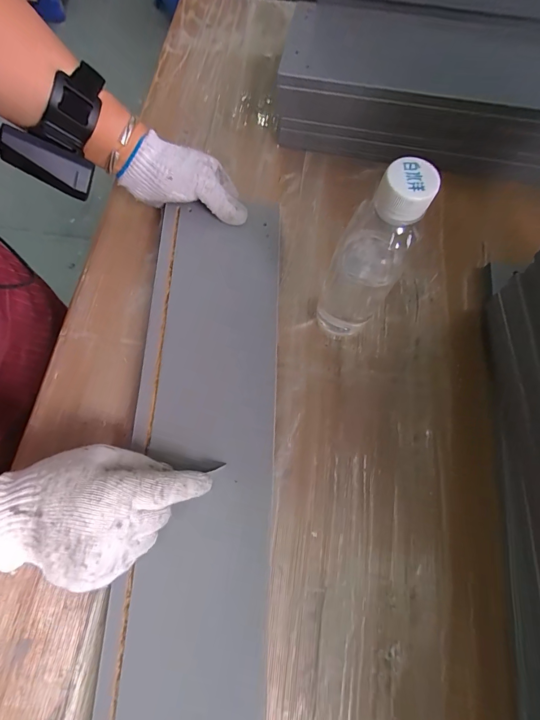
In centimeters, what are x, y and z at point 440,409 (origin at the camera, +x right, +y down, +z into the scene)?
(17.2, 5.0, 33.6)

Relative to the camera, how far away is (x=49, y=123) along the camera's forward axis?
28.7 centimetres

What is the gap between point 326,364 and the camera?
0.347 metres

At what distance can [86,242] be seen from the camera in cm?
129.0

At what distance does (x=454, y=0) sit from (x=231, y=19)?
12.89 inches

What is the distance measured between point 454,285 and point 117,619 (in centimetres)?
45.7

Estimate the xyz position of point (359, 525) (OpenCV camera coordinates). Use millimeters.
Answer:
(80, 149, 300)

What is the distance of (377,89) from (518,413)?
1.165ft

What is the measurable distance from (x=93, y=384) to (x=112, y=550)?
6.68 inches

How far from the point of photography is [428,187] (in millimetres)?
185

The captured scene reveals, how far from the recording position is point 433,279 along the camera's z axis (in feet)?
1.254

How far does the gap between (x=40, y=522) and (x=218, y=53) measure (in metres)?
0.635

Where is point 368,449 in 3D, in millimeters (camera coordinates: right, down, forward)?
(94, 86, 318)

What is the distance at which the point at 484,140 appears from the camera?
372 mm

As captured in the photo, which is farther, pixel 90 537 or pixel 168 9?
pixel 168 9

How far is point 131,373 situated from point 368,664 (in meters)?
0.327

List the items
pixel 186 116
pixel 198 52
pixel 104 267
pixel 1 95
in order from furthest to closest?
pixel 198 52, pixel 186 116, pixel 104 267, pixel 1 95

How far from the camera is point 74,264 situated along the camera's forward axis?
131.0cm

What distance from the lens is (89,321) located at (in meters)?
0.361

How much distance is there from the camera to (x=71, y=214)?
1.241m

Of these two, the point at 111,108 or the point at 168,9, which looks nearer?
the point at 111,108

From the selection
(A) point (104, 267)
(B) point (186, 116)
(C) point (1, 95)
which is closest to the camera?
(C) point (1, 95)

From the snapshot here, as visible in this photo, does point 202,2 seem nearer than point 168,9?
Yes
